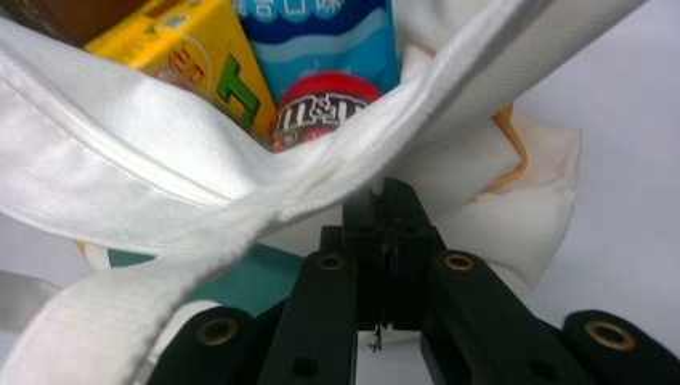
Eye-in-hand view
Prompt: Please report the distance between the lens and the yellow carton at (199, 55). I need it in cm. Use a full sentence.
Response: The yellow carton at (199, 55) lies at roughly 14.2 cm from the camera.

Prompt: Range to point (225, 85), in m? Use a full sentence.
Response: The z-distance from the camera to point (225, 85) is 0.158 m.

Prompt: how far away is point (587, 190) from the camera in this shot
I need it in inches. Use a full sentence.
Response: The distance from the camera to point (587, 190) is 7.3 in.

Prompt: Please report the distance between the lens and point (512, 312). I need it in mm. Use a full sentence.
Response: The estimated depth of point (512, 312) from the camera is 56 mm.

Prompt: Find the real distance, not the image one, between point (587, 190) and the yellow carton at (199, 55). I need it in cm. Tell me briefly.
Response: Straight-line distance, point (587, 190) to the yellow carton at (199, 55): 20.2 cm.

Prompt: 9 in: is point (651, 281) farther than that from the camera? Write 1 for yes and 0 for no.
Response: 0

